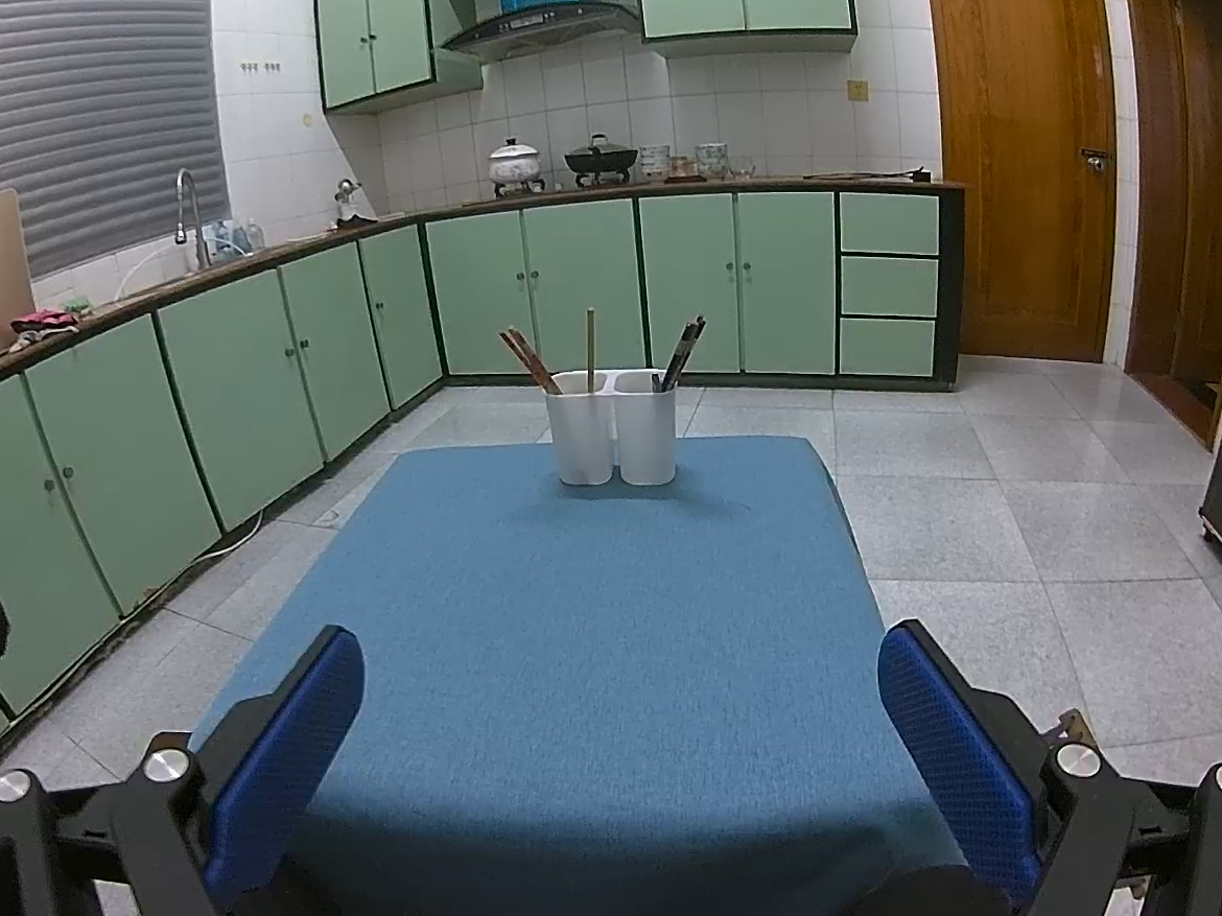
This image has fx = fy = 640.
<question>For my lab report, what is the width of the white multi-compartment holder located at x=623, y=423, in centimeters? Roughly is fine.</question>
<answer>15 centimeters</answer>
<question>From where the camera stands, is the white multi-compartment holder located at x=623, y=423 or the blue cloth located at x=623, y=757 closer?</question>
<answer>the blue cloth</answer>
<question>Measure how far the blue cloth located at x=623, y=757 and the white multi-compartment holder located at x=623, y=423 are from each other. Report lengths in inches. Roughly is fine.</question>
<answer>16 inches</answer>
